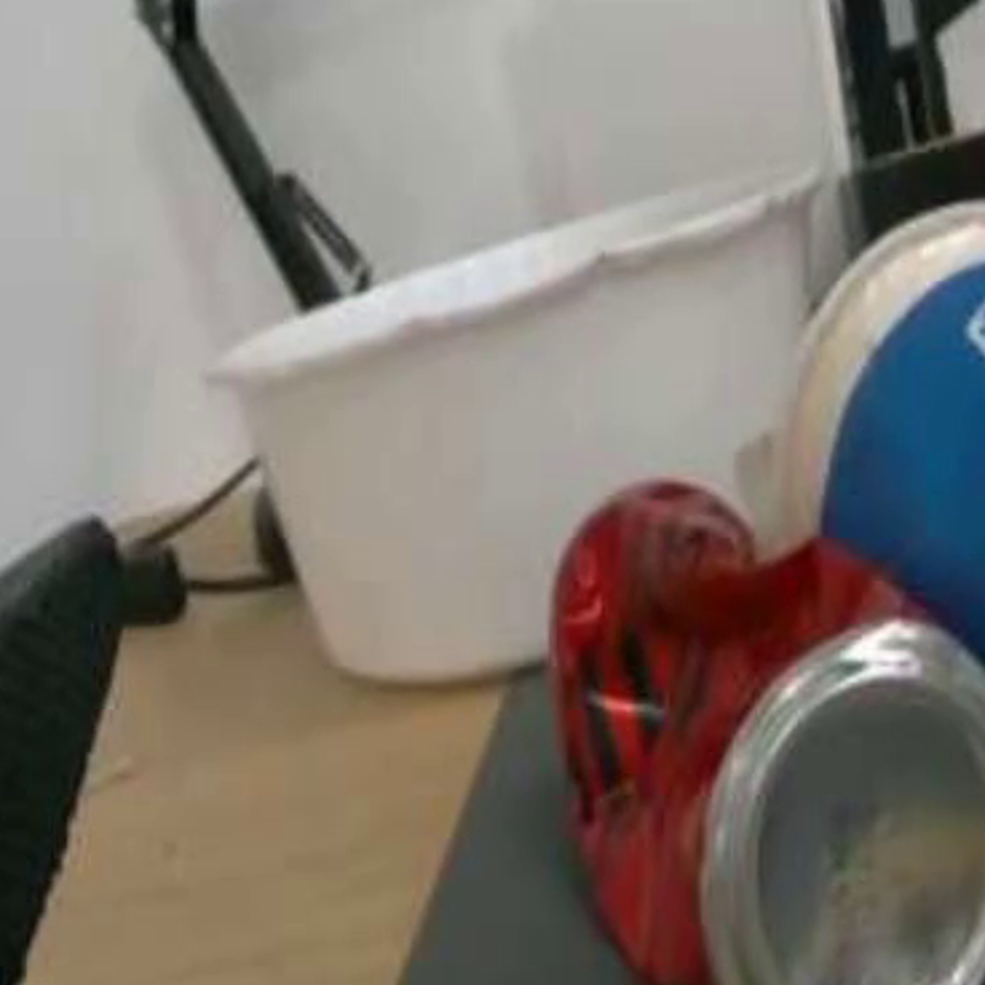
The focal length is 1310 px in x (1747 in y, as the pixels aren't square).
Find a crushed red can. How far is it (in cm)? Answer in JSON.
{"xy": [796, 766], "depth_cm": 18.9}
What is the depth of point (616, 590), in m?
0.288
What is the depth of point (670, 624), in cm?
27.3
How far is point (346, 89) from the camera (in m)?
0.790
